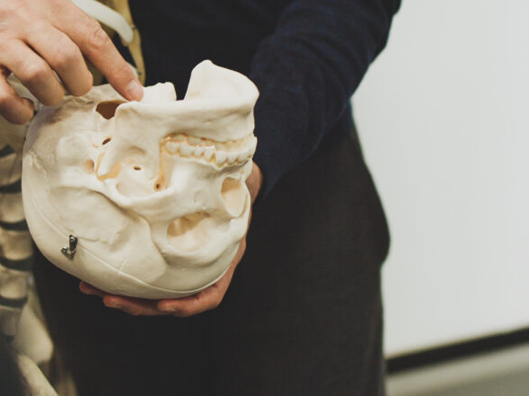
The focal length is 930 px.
Input: Would the human skull model located at [143, 183] go between two walls 10 cm apart? (Y/N)
Output: N
Input: Quick one: depth of the human skull model located at [143, 183]?
Output: roughly 70.3 cm
